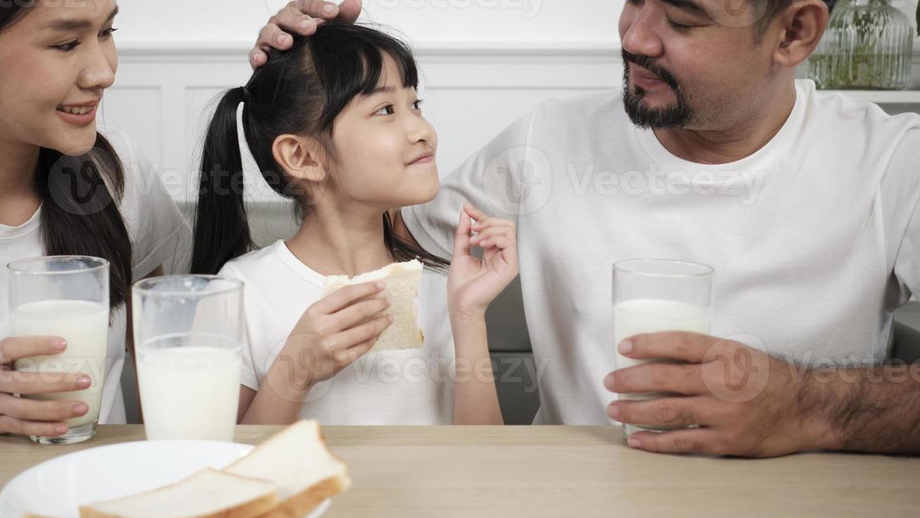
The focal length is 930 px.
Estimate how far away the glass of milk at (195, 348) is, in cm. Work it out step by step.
Edge pixels: (187, 275), (187, 439)
Actual size ≈ 17.0 cm
Size in the image = 439 - 275 = 164 px
Depth = focal length · actual size / size in the image = 930 · 17.0 / 164 = 96.4 cm
